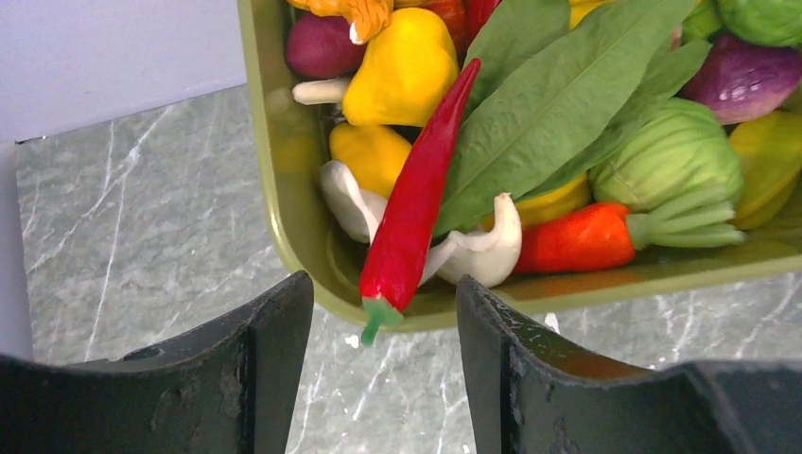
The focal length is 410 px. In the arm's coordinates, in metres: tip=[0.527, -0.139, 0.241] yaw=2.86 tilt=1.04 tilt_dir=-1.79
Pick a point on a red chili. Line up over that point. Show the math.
Red chili: pixel (402, 240)
Going straight down, the gripper lands at: (397, 280)
Offset right in the image ≈ 0.001 m
Offset up in the image ≈ 0.020 m
Image right, in the arm's axes = (cos(yaw), sin(yaw)) = (cos(2.86), sin(2.86)) = (-0.961, 0.278)
Image up, in the arm's axes = (-sin(yaw), cos(yaw)) = (-0.278, -0.961)
Move = offset right × image right + offset up × image up = 0.001 × (-0.961, 0.278) + 0.020 × (-0.278, -0.961) = (-0.007, -0.019) m
Target = tip + move = (0.527, -0.139) + (-0.007, -0.019) = (0.520, -0.158) m
Distance to move = √((-0.007)² + (-0.019)²) = 0.02025 m
Lined up before moving (within 0.02 m)? 0.02025 ≥ 0.02, so no
